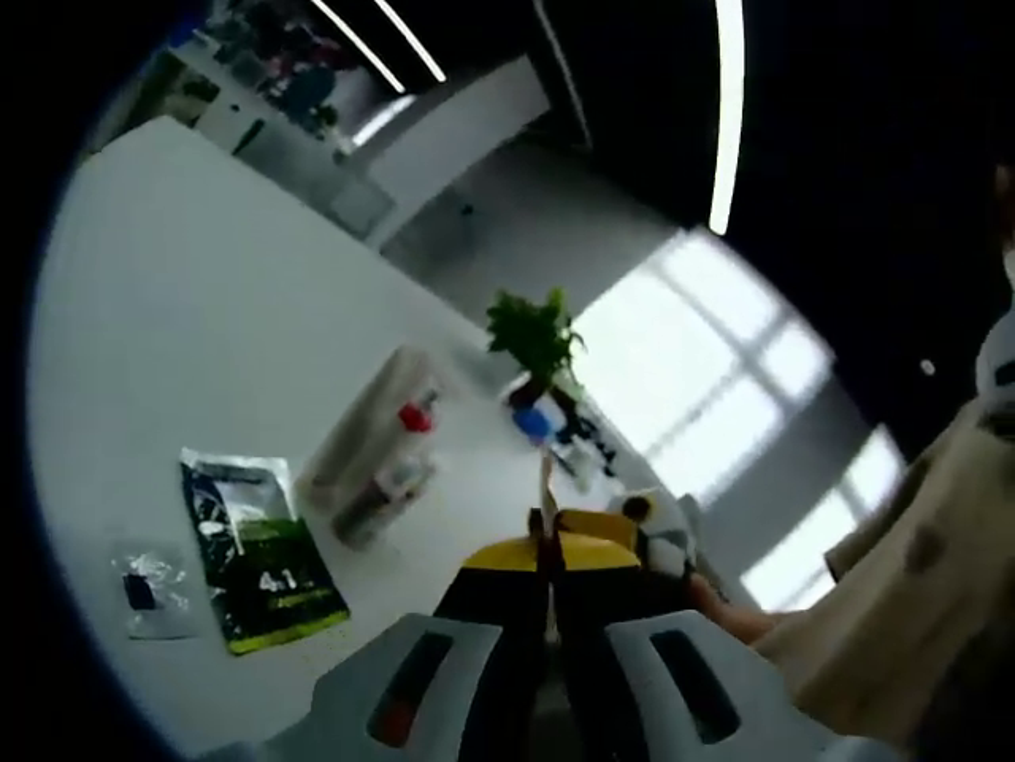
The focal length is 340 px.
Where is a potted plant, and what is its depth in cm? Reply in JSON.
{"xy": [536, 334], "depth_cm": 109.7}
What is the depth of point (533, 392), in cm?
115.6
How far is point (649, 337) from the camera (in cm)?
236.2
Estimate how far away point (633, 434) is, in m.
2.295
